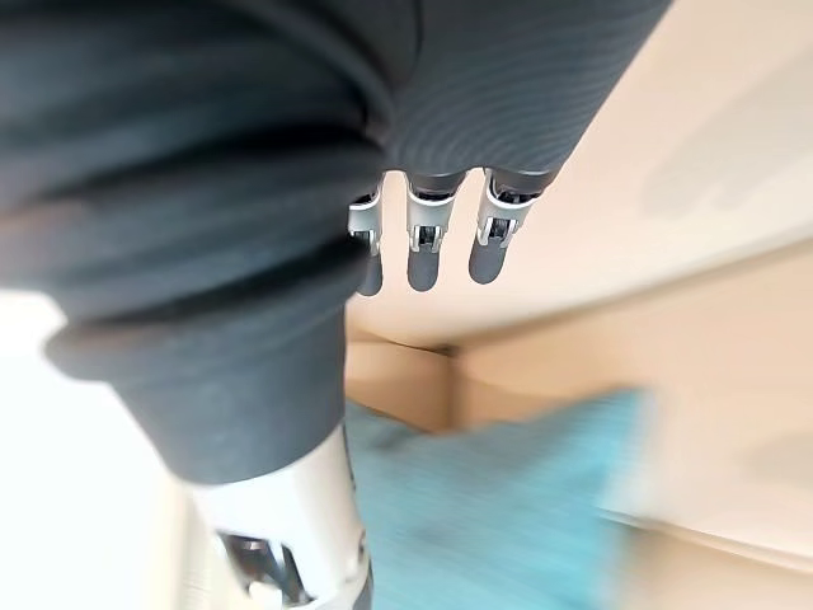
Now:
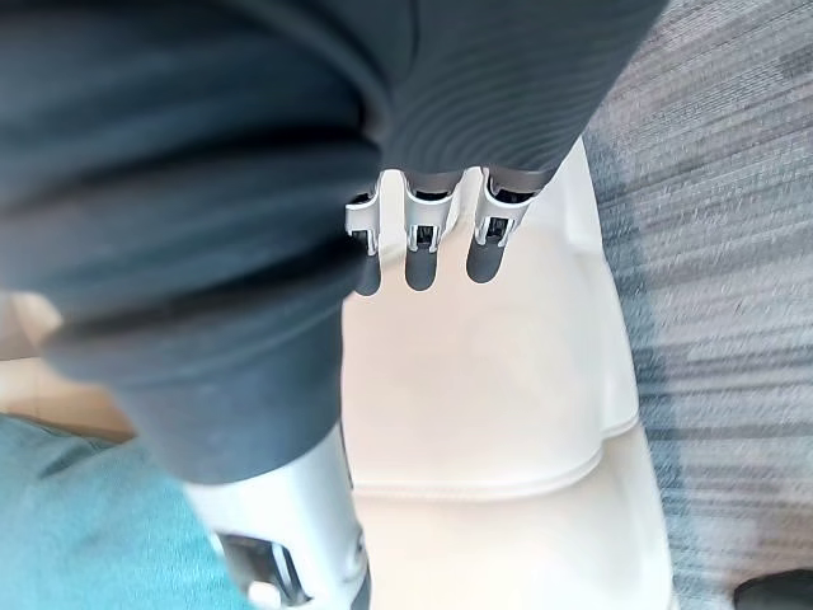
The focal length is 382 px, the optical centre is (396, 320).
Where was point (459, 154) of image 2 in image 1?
on the gripper
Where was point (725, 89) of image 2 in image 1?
out of view
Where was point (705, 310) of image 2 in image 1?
out of view
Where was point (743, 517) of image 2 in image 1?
out of view
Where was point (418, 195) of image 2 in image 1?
on the gripper
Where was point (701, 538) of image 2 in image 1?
out of view
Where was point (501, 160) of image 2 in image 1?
on the gripper
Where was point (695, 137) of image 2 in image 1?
out of view
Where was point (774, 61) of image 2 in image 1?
out of view
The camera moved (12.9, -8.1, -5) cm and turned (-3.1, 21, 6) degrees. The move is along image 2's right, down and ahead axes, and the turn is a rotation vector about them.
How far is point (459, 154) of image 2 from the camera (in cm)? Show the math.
Match in image 1: it moves with the camera, so can't triangulate
Estimated depth ~ 8.1 cm
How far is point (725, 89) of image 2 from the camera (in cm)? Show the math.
Match in image 1: out of view, so can't triangulate
Estimated depth ~ 44.1 cm
